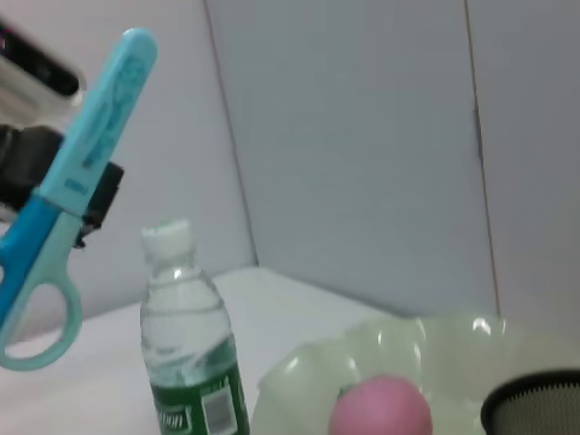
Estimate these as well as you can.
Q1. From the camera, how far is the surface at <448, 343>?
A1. 55.1 centimeters.

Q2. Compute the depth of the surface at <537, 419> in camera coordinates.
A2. 36.0 centimeters.

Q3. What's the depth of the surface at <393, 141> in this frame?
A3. 66.6 centimeters.

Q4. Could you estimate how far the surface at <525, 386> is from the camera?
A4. 35.8 centimeters.

